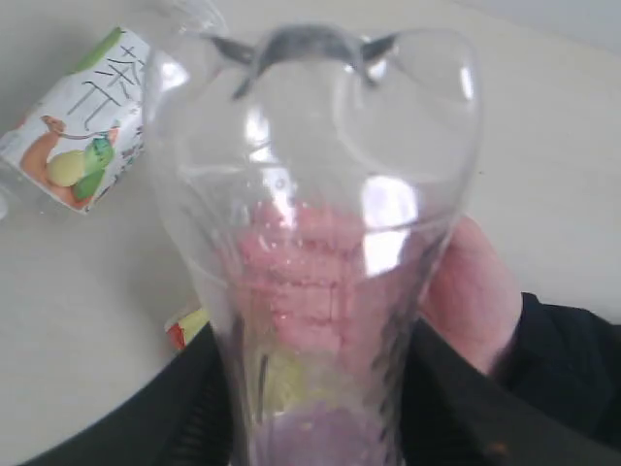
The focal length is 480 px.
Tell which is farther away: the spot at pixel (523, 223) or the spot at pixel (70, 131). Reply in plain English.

The spot at pixel (523, 223).

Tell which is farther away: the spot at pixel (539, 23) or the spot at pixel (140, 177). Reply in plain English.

The spot at pixel (539, 23).

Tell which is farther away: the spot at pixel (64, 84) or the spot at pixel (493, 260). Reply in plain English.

The spot at pixel (64, 84).

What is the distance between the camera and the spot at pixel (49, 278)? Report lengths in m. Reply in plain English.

Somewhere near 0.342 metres.

